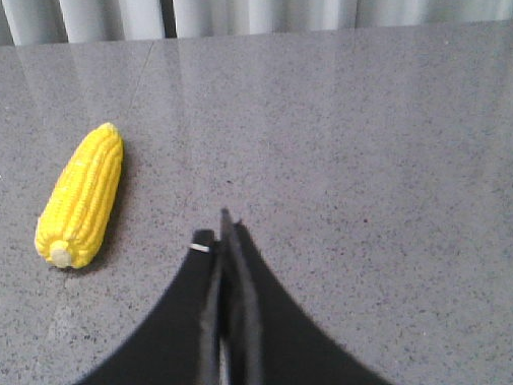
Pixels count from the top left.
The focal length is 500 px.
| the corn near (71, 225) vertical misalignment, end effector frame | 5 in down |
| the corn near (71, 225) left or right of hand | left |
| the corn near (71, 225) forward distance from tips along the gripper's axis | 9 in |
